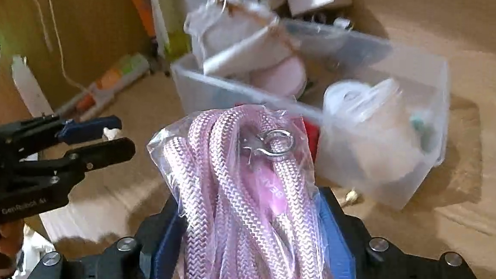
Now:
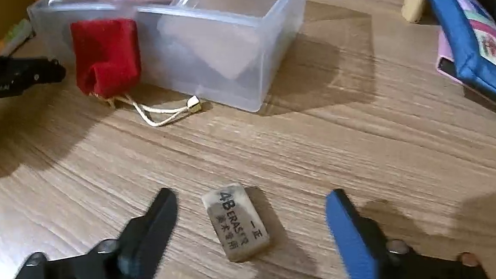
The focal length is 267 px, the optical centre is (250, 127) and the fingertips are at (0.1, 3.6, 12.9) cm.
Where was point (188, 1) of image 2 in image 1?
[365, 120]
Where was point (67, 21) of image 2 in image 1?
[221, 92]
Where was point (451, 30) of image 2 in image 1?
out of view
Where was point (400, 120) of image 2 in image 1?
out of view
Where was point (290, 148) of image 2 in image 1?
[423, 242]
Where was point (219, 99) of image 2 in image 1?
[369, 194]
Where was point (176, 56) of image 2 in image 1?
[338, 156]
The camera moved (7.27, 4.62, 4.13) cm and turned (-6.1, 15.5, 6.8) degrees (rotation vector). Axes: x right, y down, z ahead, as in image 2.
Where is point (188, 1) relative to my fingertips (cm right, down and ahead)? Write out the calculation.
Same point in image 1: (365, 120)
Lens distortion: too large to triangulate
Estimated depth ≈ 14.4 cm
Right of the camera ≈ -3.7 cm
Down from the camera ≈ -7.5 cm
Offset = (right, down, depth) - fingertips = (-3.7, -7.5, 14.4) - (0.1, 3.6, 12.9) = (-3.8, -11.1, 1.5) cm
Would closing now pinch that exact spot? no
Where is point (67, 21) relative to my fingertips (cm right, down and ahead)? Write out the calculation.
Same point in image 1: (221, 92)
Lens distortion: too large to triangulate
Estimated depth ≈ 17.7 cm
Right of the camera ≈ -15.9 cm
Down from the camera ≈ -9.1 cm
Offset = (right, down, depth) - fingertips = (-15.9, -9.1, 17.7) - (0.1, 3.6, 12.9) = (-16.0, -12.7, 4.8) cm
Would closing now pinch that exact spot? no
